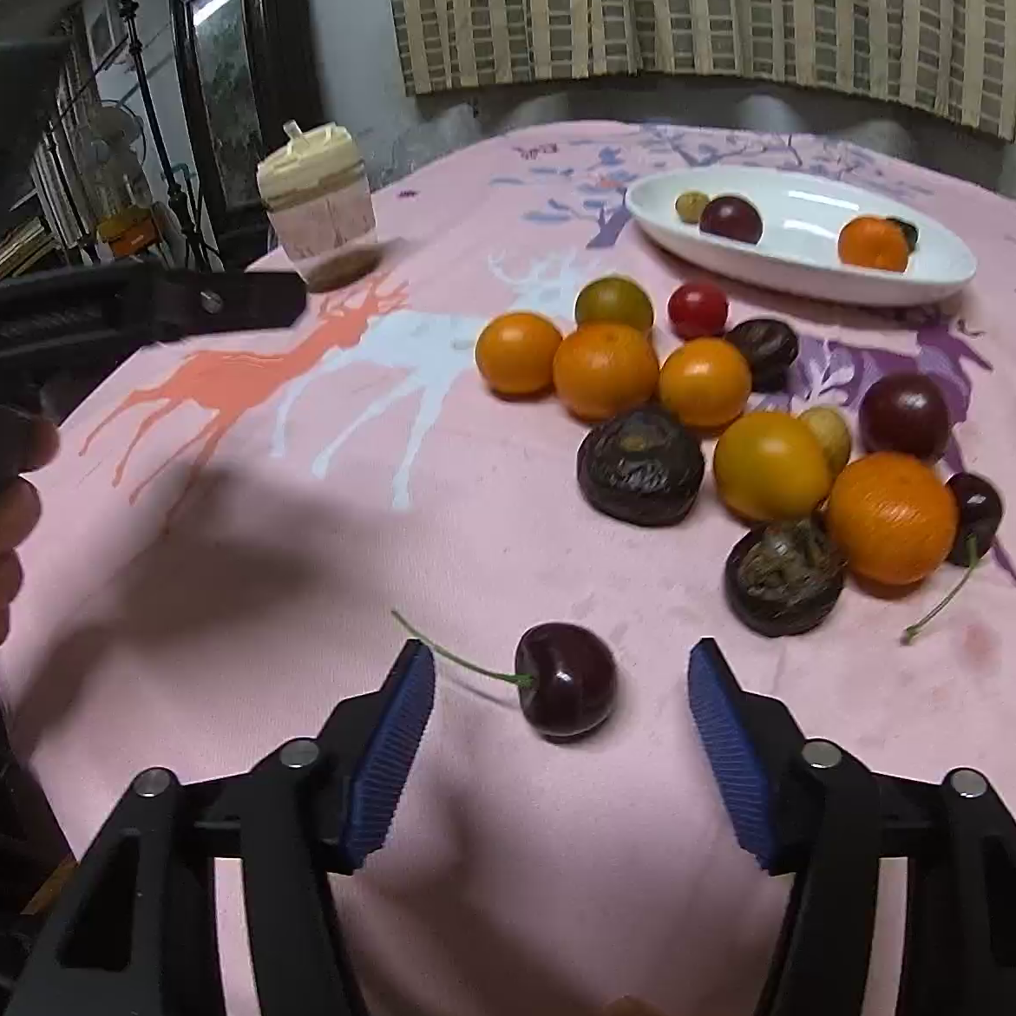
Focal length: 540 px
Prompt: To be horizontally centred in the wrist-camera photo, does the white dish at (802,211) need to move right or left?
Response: left

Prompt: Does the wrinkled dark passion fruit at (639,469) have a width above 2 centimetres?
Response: yes

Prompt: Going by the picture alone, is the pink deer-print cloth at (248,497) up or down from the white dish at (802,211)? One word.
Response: down

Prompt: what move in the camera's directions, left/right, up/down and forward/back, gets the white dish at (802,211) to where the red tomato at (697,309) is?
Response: left by 13.7 centimetres / down by 15.6 centimetres / back by 12.4 centimetres

